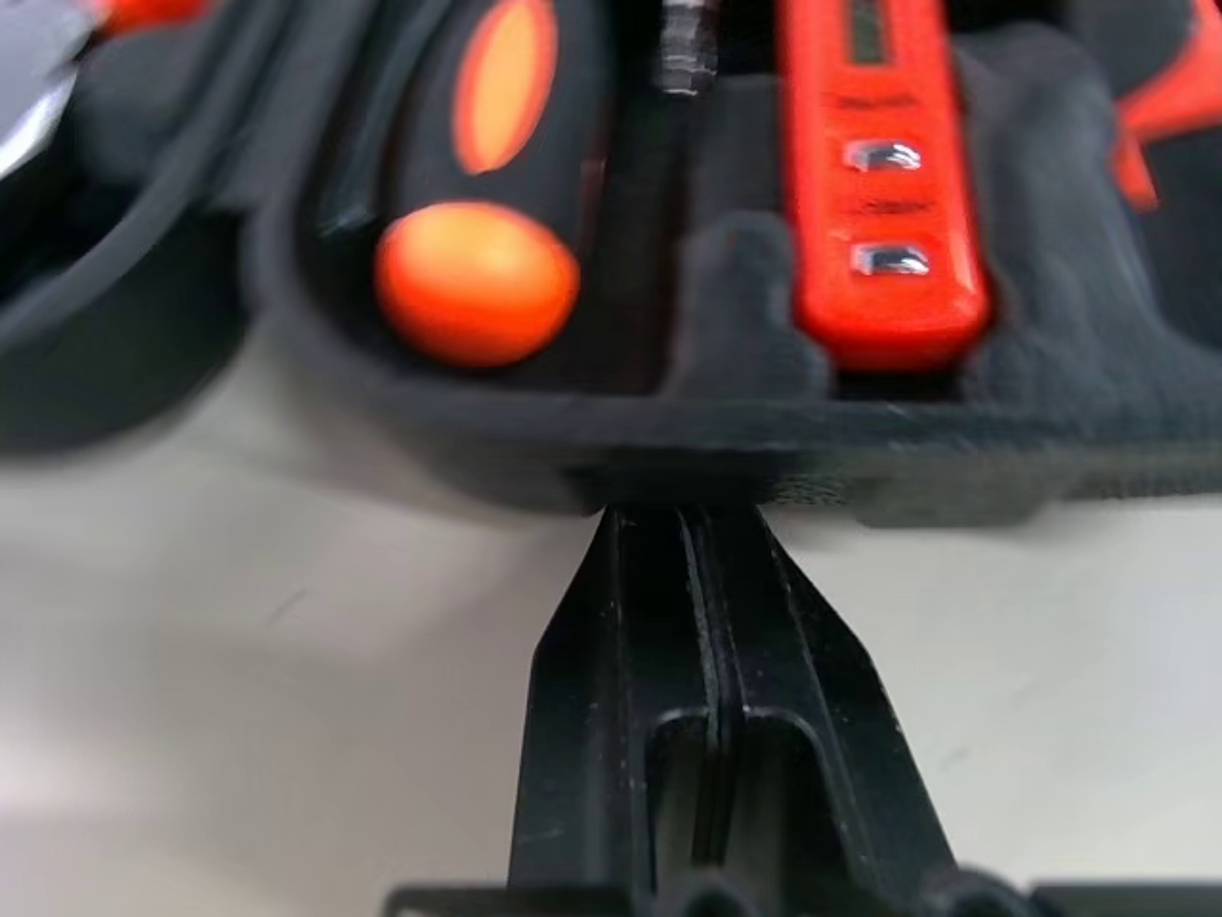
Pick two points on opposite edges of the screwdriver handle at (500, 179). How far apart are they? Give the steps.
Actual size ~ 2.5 cm
Endpoints: (389, 166), (587, 190)
Apparent size = sqrt((587 - 389)**2 + (190 - 166)**2) = 199 px
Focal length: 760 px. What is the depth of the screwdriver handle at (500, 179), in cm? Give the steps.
Distance from the camera = focal length * actual size / apparent size = 760 * 2.5 / 199 = 9.5 cm
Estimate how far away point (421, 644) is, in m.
0.099
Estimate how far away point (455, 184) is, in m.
0.093
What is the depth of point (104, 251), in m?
0.089
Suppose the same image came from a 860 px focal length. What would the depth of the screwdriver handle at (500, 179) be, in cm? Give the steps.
Distance from the camera = focal length * actual size / apparent size = 860 * 2.5 / 199 = 10.8 cm
